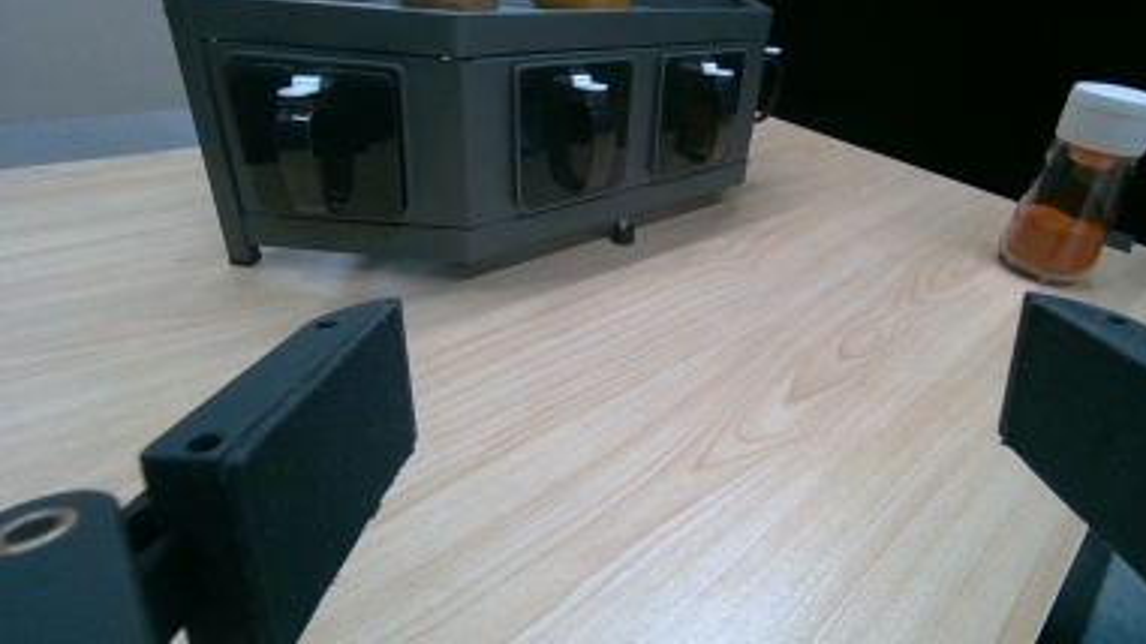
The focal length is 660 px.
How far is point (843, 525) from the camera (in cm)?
26.5
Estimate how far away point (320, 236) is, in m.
0.379
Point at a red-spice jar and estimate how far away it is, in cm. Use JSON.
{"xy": [1114, 115], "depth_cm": 43.4}
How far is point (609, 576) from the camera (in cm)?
23.1
